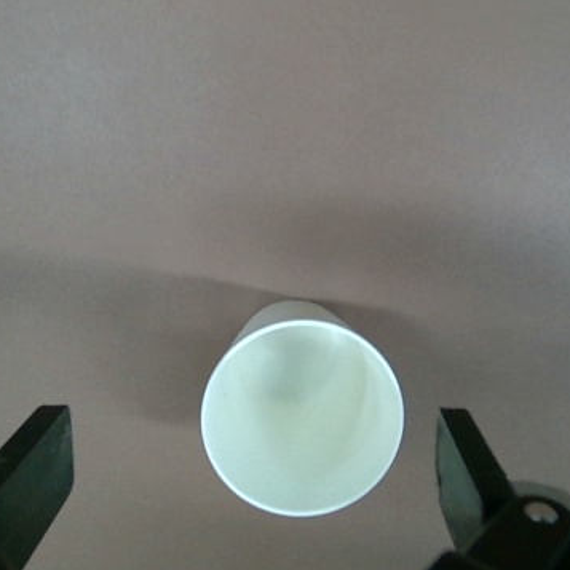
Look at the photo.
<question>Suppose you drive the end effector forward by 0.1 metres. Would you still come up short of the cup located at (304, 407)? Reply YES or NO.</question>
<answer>YES</answer>
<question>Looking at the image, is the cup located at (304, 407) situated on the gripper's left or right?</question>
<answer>right</answer>
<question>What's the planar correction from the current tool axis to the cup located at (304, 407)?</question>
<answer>0.016 metres to the right and 0.053 metres down</answer>
